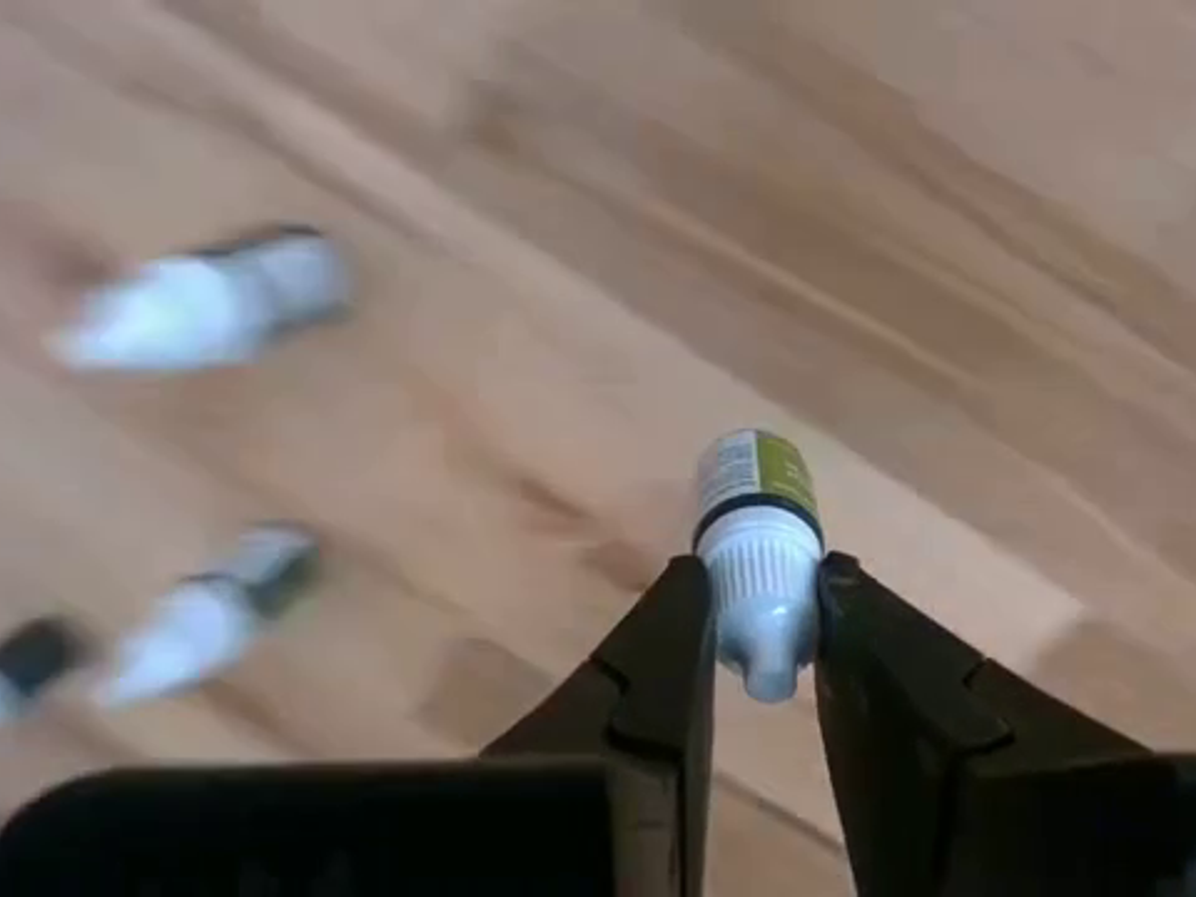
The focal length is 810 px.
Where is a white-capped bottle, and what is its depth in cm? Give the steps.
Location: (232, 599)
Edges: (180, 586), (237, 658)
Size in the image = sqrt((237 - 180)^2 + (658 - 586)^2) = 92 px
True size ≈ 2.0 cm
Distance from the camera = focal length * true size / size in the image = 810 * 2.0 / 92 = 17.6 cm
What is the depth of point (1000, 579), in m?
0.149
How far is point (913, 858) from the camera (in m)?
0.068
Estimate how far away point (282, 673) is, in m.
0.216
